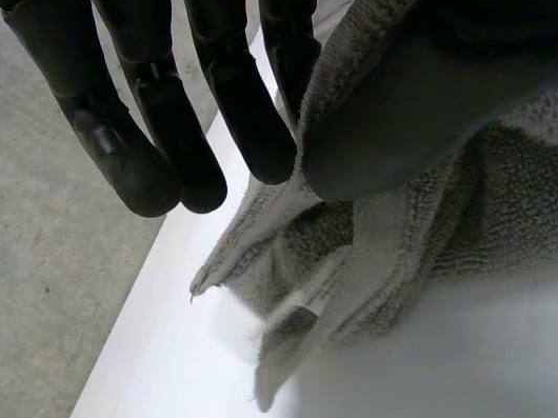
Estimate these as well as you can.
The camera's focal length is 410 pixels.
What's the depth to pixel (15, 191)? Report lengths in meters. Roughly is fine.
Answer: 0.53
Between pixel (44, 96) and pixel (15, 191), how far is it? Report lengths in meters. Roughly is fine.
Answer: 0.14
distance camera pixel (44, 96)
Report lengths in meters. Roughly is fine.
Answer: 0.56
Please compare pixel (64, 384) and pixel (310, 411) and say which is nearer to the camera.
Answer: pixel (310, 411)
